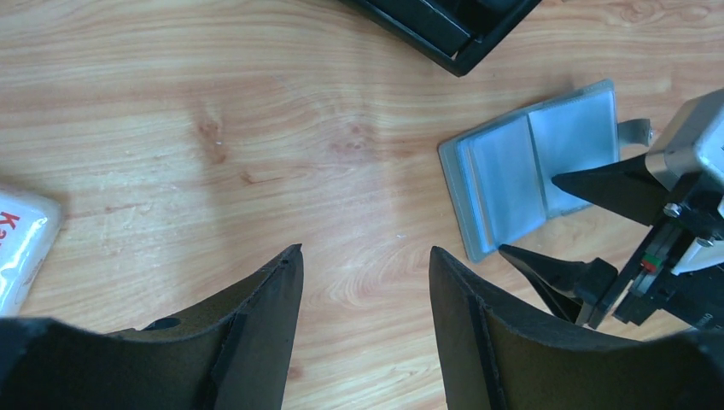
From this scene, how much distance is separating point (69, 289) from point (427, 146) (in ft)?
0.79

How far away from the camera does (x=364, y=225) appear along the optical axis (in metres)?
0.27

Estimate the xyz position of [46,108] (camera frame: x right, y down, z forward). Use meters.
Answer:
(-0.165, -0.052, 0.187)

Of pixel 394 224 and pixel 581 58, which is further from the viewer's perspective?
pixel 581 58

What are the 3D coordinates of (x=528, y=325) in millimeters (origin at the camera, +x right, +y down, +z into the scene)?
(32, 24, 74)

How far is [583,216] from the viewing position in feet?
1.15

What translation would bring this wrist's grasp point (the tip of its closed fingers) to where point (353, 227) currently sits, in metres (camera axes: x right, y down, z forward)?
(-0.009, -0.004, 0.113)

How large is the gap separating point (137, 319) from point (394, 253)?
17.2 cm

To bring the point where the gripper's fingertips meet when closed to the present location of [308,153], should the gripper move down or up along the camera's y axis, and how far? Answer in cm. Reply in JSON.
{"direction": "up", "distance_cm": 5.4}

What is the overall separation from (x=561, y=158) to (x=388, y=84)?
0.526 feet

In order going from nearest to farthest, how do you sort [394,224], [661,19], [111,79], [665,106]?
[111,79] → [394,224] → [661,19] → [665,106]

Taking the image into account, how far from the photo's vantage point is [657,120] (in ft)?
1.21

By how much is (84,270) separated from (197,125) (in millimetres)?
103

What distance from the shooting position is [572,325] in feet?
0.26

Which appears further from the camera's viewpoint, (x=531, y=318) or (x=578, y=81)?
(x=578, y=81)

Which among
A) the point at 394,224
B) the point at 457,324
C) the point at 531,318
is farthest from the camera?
the point at 394,224

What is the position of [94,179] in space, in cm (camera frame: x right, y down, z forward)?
(-15.0, -1.6, 20.0)

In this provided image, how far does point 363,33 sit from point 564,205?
8.68 inches

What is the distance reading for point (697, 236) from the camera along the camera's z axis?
17.4cm

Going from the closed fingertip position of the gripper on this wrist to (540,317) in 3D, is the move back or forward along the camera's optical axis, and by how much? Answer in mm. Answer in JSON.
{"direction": "back", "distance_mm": 68}

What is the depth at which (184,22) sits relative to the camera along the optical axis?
20.4cm

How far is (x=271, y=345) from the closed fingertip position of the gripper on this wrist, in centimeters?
5.9

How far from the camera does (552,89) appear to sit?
311 millimetres

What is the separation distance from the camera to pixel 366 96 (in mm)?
251

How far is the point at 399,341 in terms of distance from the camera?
29.3 cm

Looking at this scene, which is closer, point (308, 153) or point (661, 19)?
point (308, 153)

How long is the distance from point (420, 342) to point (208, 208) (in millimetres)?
193
